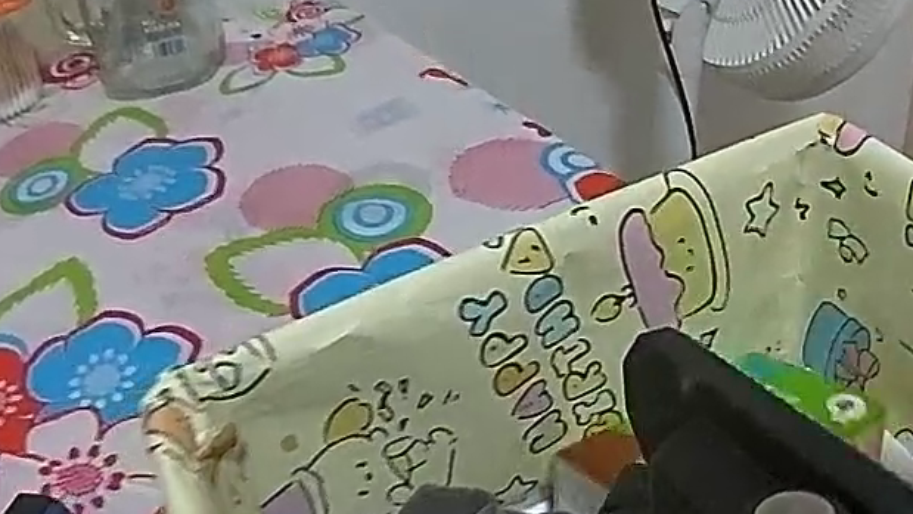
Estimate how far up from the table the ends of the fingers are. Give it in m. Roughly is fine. About 0.12 meters
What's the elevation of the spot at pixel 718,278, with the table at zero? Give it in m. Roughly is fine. About 0.07 meters
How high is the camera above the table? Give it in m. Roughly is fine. About 0.22 meters
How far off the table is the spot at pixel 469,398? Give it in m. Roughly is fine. About 0.07 meters
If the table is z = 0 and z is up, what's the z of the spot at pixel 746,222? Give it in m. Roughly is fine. About 0.08 meters
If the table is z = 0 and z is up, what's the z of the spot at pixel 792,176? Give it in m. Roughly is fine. About 0.09 meters
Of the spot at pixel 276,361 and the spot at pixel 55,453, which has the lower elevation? The spot at pixel 55,453
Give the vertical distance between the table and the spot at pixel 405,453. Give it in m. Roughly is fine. About 0.06 meters
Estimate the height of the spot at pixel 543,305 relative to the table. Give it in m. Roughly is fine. About 0.08 meters
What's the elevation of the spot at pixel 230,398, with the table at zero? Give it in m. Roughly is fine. About 0.09 meters
